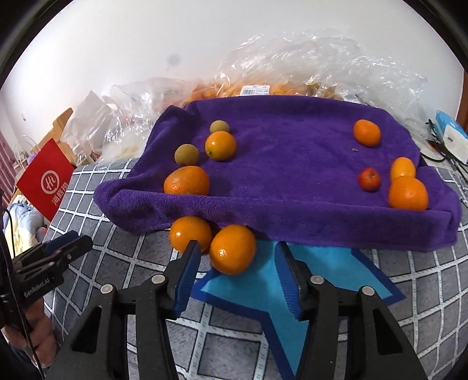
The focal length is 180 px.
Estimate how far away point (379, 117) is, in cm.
18.9
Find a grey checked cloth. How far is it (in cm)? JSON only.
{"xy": [213, 343], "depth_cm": 9.0}
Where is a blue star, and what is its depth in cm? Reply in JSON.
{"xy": [252, 294], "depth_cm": 11.3}
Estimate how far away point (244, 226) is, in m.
0.12
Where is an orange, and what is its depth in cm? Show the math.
Position in the image: (233, 245)
Edges: (232, 224), (232, 274)
Apparent size = 274 − 224 = 50 px
True size ≈ 3.4 cm
Distance from the camera = focal length × true size ÷ apparent size = 180 × 3.4 ÷ 50 = 12.2 cm
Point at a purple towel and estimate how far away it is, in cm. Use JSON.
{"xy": [288, 182], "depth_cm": 16.4}
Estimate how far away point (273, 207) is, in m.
0.11
